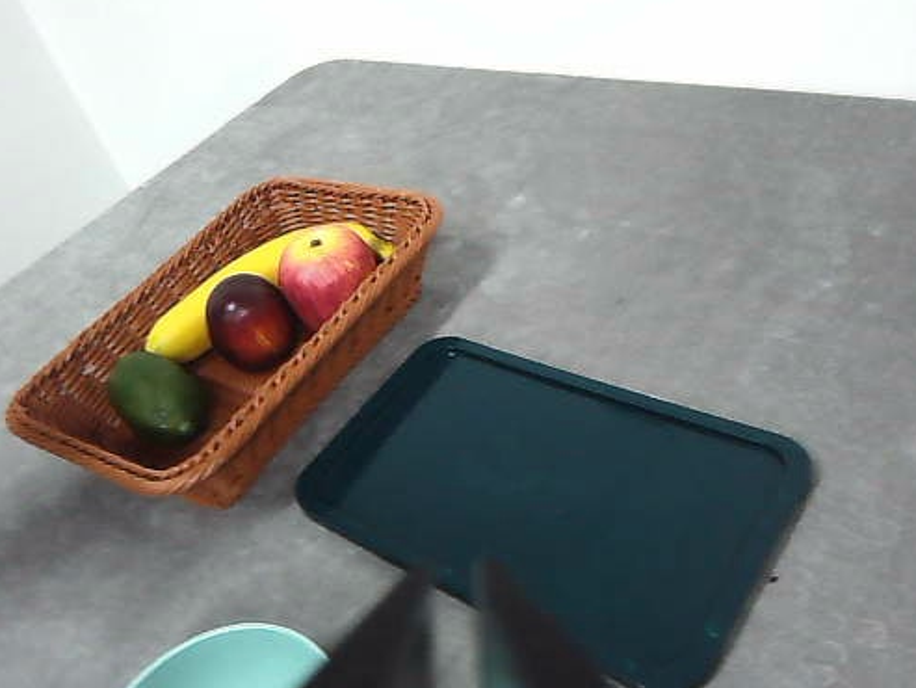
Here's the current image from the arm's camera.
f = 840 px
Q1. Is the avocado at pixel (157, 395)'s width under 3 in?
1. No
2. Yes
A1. 2.

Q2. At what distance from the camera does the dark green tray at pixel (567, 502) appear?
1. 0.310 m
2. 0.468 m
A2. 2.

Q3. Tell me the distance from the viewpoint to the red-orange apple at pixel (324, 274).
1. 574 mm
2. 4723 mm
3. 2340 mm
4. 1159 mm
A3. 1.

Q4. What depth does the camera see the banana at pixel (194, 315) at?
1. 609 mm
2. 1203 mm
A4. 1.

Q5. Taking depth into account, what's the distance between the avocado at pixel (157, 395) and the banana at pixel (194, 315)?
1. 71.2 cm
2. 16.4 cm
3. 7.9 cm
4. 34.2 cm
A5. 3.

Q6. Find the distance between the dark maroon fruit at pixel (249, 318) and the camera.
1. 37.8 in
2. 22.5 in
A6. 2.

